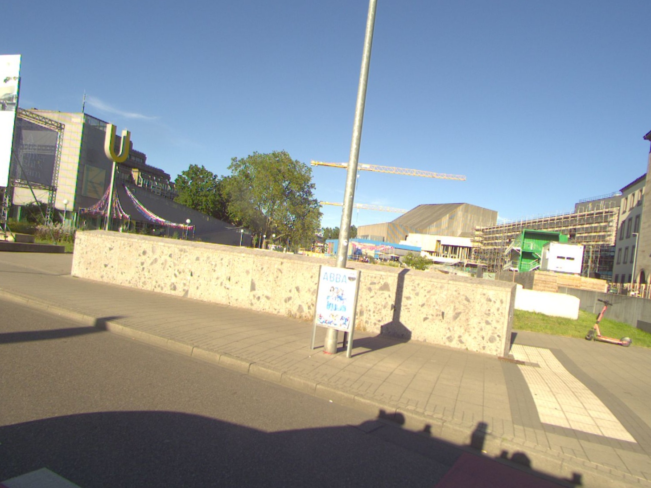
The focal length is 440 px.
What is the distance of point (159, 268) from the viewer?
11.7m

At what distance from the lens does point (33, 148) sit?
34692mm

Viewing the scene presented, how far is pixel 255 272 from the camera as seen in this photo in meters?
10.7

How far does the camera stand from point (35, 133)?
34.7 meters

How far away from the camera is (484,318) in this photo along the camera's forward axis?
8865mm

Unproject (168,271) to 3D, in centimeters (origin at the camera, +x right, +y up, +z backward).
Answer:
(-405, -70, -1162)

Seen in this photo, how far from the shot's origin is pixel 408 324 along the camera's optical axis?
939cm

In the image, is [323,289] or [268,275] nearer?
[323,289]

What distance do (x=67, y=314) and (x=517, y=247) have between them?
72.4 metres

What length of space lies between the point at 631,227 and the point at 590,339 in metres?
64.9

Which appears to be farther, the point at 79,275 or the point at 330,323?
the point at 79,275

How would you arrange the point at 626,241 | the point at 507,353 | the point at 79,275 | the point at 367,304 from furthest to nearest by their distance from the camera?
1. the point at 626,241
2. the point at 79,275
3. the point at 367,304
4. the point at 507,353

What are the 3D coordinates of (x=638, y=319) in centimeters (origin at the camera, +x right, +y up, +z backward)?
(1356, -314, -1823)

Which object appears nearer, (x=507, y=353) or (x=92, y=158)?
(x=507, y=353)

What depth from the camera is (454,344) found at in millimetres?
9012

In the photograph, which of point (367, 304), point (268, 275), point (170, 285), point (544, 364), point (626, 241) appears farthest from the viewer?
point (626, 241)

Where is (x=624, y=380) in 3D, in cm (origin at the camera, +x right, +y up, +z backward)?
(528, -231, -739)

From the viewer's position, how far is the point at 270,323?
9003 millimetres

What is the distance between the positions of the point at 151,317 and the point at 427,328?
5.42m

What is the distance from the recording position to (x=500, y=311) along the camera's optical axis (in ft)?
28.7

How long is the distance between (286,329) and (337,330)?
7.42 feet

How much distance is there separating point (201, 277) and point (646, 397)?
372 inches

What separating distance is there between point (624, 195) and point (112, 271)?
8046 centimetres
